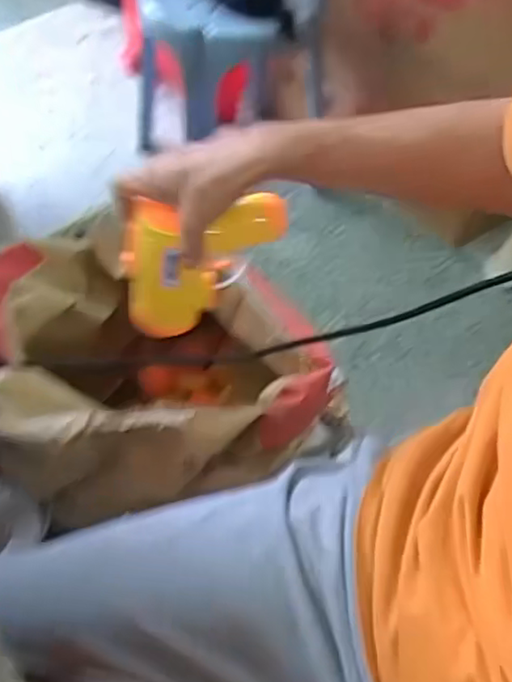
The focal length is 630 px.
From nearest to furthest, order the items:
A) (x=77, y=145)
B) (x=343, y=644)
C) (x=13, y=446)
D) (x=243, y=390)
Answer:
(x=343, y=644) → (x=13, y=446) → (x=243, y=390) → (x=77, y=145)

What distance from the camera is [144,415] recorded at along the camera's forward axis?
1.783 feet

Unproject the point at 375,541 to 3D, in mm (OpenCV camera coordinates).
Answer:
(70, 116, 376)

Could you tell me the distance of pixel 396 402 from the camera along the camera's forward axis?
1.201 m

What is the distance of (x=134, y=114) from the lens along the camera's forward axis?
1884 mm

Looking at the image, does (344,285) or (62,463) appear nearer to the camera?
(62,463)

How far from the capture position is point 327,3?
115.8 centimetres

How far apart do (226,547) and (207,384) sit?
0.622m

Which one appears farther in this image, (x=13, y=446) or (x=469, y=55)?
(x=469, y=55)

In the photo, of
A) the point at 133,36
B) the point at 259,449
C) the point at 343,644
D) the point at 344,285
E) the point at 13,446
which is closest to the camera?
the point at 343,644

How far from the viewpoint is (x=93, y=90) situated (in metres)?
1.855

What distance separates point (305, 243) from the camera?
1.301m

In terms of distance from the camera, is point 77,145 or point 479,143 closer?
point 479,143

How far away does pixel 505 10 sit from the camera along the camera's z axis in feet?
3.832

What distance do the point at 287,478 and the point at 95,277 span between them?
470mm

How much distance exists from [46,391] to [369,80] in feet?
3.319

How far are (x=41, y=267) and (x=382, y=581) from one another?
570mm

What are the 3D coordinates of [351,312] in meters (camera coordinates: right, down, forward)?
(0.195, -0.059, 1.296)

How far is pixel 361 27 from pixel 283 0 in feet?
0.594

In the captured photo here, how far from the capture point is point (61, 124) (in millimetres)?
1900

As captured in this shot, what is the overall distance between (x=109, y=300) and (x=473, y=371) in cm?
73.2

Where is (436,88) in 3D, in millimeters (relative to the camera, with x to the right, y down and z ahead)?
(387, -542, 1341)

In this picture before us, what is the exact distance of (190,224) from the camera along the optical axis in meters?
0.438
